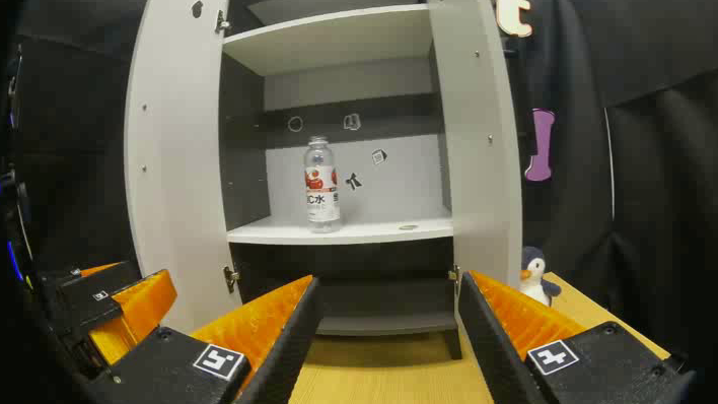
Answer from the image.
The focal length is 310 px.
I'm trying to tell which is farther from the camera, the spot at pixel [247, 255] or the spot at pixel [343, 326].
the spot at pixel [247, 255]
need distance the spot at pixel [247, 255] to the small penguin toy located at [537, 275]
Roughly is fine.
68 cm
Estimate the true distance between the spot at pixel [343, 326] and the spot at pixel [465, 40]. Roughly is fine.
58 cm
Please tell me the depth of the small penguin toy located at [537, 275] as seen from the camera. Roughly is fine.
56 cm
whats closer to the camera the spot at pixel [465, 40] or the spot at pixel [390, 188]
the spot at pixel [465, 40]
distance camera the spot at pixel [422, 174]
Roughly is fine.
83 cm
